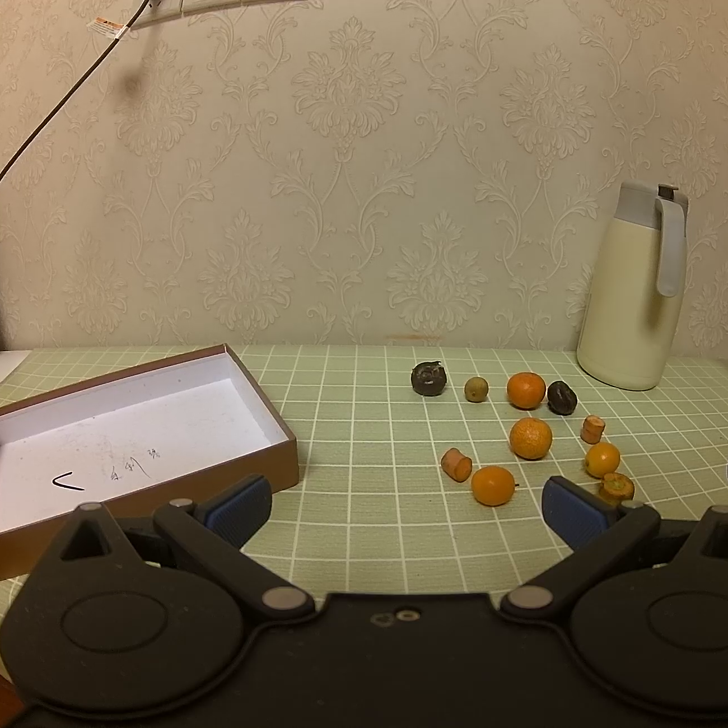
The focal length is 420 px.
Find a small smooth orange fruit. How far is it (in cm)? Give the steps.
Pixel: (529, 435)
Endpoints: (526, 458), (534, 418)
Size in pixels = √((534 - 526)² + (458 - 418)²) = 41 px
Physical size ≈ 3.7 cm
Distance = focal length · physical size / size in pixels = 420 · 3.7 / 41 = 37.9 cm
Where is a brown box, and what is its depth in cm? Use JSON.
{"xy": [143, 435], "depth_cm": 34.7}
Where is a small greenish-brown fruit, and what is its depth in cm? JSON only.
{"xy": [476, 387], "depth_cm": 44.1}
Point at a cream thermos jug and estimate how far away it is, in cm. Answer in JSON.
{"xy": [629, 327], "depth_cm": 46.4}
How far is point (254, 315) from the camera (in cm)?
54.7
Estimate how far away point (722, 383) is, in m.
0.540
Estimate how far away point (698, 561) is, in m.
0.060
